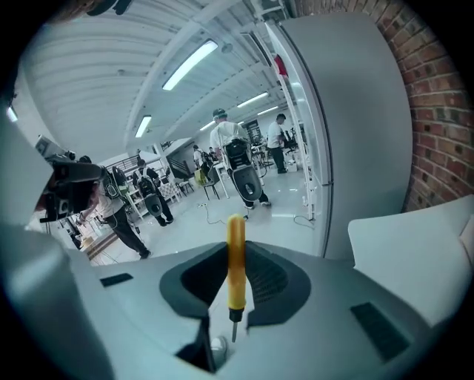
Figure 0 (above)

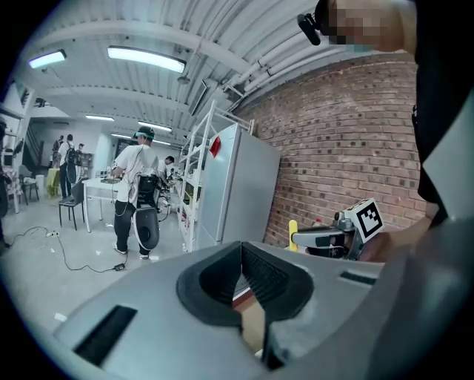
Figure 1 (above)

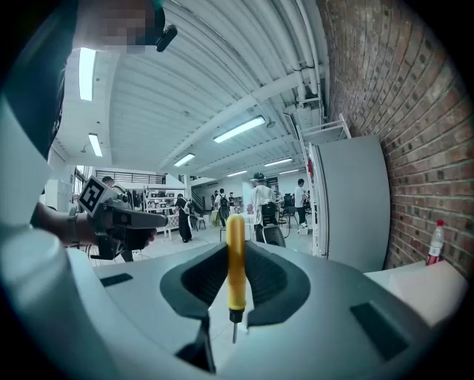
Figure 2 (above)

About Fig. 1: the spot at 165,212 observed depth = 7.9 ft.
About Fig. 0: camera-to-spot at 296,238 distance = 3.2 ft.
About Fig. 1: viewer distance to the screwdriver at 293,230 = 0.8 ft.
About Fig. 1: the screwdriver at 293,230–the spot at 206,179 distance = 3.0 ft.
